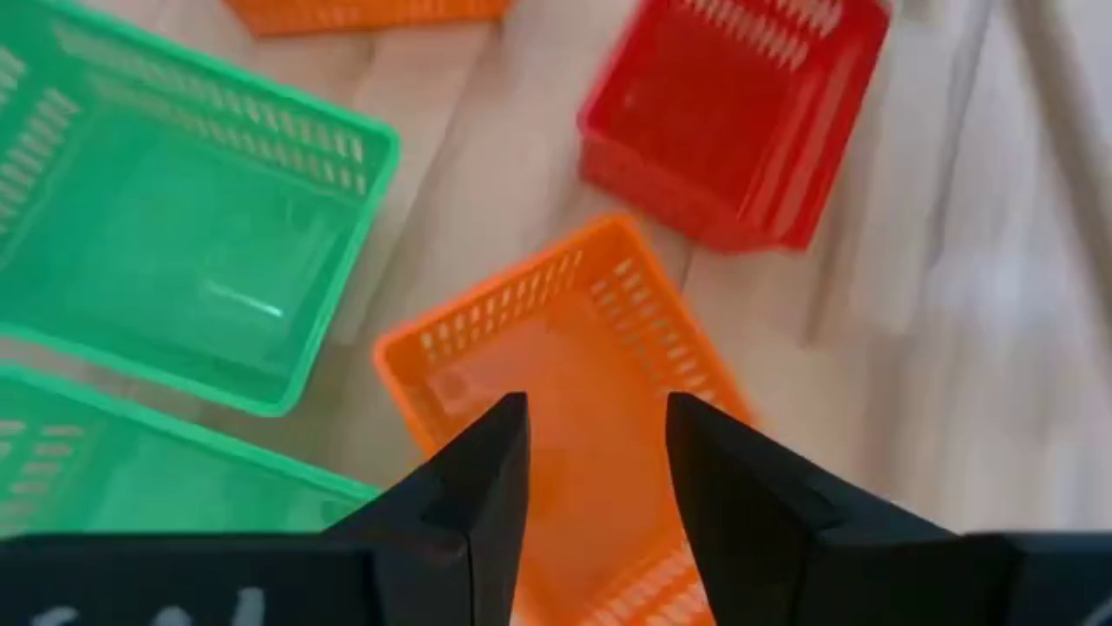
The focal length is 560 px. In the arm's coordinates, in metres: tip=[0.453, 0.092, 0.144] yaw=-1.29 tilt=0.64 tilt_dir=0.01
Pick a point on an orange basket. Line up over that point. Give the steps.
Orange basket: at (565, 409)
Where the gripper would land: (510, 440)
Gap right in the picture ≈ 0.025 m
Gap up in the picture ≈ 0.015 m
Picture right, in the arm's axes = (cos(yaw), sin(yaw)) = (cos(-1.29), sin(-1.29)) = (0.277, -0.961)
Picture up, in the arm's axes = (-sin(yaw), cos(yaw)) = (0.961, 0.277)
Move = gap right * picture right + gap up * picture up = 0.025 * (0.277, -0.961) + 0.015 * (0.961, 0.277) = (0.021, -0.020) m
Target = tip + move = (0.453, 0.092) + (0.021, -0.020) = (0.474, 0.072) m
Length of the move = sqrt(0.021^2 + (-0.020)^2) = 0.029 m
Lined up before moving (within 0.02 m)? 0.029 >= 0.02, so no
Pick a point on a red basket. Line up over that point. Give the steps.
Red basket: at (730, 113)
Where the gripper would land: (510, 440)
Gap right in the picture ≈ 0.118 m
Gap up in the picture ≈ 0.180 m
Picture right, in the arm's axes = (cos(yaw), sin(yaw)) = (cos(-1.29), sin(-1.29)) = (0.277, -0.961)
Picture up, in the arm's axes = (-sin(yaw), cos(yaw)) = (0.961, 0.277)
Move = gap right * picture right + gap up * picture up = 0.118 * (0.277, -0.961) + 0.180 * (0.961, 0.277) = (0.206, -0.064) m
Target = tip + move = (0.453, 0.092) + (0.206, -0.064) = (0.659, 0.028) m
Length of the move = sqrt(0.206^2 + (-0.064)^2) = 0.216 m
Lined up before moving (within 0.02 m)? 0.216 >= 0.02, so no
